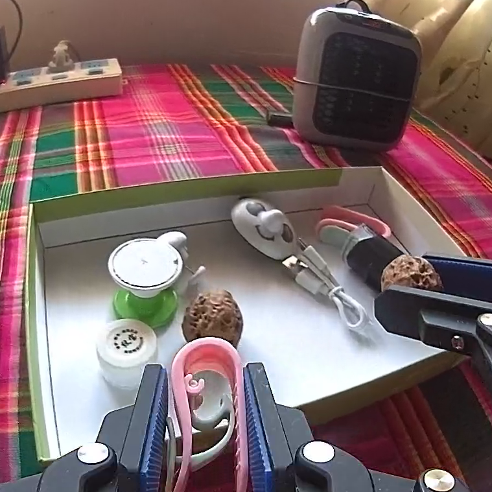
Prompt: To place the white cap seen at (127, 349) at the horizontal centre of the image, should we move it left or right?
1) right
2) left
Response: 1

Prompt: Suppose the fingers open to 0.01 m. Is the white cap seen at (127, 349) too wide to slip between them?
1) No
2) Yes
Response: 2

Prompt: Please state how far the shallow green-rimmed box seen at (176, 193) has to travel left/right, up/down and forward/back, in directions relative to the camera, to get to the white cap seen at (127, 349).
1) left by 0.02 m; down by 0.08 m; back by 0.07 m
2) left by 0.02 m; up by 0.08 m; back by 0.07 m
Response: 1

